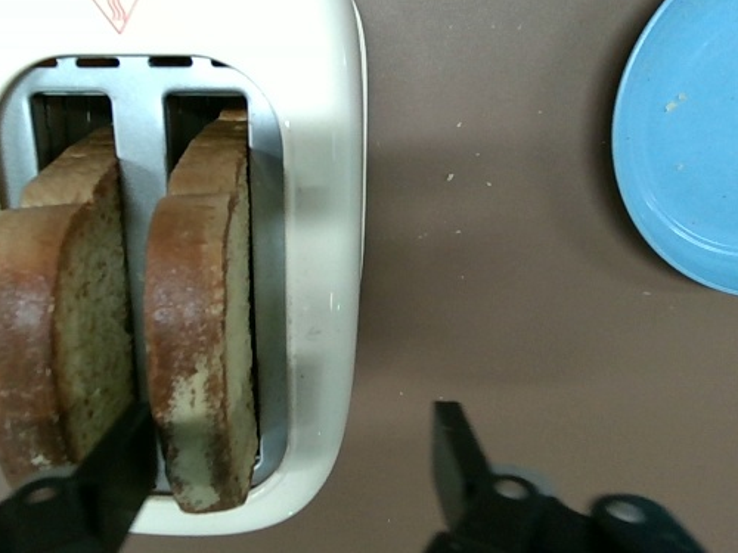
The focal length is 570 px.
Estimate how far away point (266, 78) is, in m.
0.164
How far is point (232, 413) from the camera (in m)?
0.144
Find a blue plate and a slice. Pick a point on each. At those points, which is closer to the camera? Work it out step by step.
Blue plate: pixel (704, 131), depth ≈ 30.9 cm
Slice: pixel (52, 342), depth ≈ 13.5 cm
Compare the depths: 13.5 < 30.9
Answer: slice
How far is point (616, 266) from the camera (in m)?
0.338
